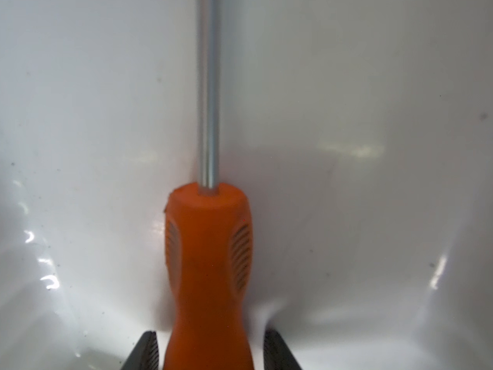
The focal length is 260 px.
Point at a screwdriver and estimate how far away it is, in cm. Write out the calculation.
Pixel: (207, 369)
Edges: (167, 203), (248, 203)
Size in the image = 248 - 167 = 81 px
Actual size ~ 2.2 cm
Depth = focal length * actual size / size in the image = 260 * 2.2 / 81 = 7.1 cm
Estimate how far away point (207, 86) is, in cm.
6.0
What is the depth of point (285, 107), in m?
0.066
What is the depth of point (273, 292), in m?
0.092
